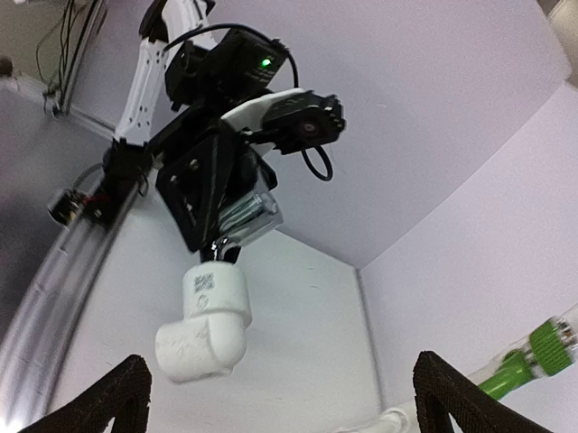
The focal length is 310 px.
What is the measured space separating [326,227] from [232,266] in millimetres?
793

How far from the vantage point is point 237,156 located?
210mm

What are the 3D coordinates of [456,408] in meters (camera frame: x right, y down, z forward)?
(0.047, 0.052, 0.064)

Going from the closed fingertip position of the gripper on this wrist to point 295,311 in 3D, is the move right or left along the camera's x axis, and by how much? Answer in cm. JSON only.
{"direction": "right", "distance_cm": 3.1}

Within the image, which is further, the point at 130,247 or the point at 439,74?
the point at 439,74

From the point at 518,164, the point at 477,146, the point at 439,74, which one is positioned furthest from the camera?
the point at 477,146

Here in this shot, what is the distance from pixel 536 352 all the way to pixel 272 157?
0.704 m

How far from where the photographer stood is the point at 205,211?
0.188 metres

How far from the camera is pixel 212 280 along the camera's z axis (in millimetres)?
157

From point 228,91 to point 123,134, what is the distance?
321 millimetres

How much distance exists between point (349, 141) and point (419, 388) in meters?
0.722

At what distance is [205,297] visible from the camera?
150 mm

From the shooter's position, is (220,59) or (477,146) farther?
(477,146)

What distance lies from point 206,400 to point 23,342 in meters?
0.311

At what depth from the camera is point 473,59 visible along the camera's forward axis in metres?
0.595

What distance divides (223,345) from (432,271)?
821 mm

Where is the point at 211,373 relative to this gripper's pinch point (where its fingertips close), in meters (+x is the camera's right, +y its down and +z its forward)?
(-0.036, 0.024, 0.041)

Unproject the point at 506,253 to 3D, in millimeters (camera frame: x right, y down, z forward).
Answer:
(553, 88, 629)

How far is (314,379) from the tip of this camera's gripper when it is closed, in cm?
61.3

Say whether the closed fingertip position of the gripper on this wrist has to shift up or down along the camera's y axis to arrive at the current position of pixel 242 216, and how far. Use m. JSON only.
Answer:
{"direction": "up", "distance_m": 0.051}

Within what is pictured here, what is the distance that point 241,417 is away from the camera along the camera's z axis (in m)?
0.470

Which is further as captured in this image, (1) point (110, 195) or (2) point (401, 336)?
(2) point (401, 336)

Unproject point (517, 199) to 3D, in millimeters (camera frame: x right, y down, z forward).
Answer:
(615, -46, 651)

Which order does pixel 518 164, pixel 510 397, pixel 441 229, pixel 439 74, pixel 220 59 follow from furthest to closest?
pixel 441 229 → pixel 518 164 → pixel 439 74 → pixel 510 397 → pixel 220 59

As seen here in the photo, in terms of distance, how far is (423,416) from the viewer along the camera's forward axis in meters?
0.081

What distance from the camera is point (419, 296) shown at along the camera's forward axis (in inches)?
31.90

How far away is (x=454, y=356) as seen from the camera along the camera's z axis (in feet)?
2.046
